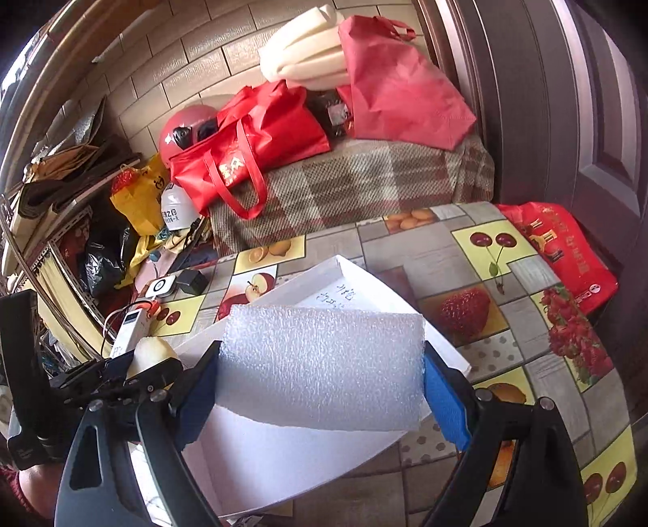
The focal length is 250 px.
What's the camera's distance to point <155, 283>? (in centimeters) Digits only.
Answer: 54
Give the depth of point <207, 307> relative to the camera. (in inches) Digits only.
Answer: 17
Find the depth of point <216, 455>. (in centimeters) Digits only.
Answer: 22
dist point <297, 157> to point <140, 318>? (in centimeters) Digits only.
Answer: 51
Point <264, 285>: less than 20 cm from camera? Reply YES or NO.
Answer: NO
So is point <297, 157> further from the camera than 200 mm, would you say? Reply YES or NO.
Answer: YES
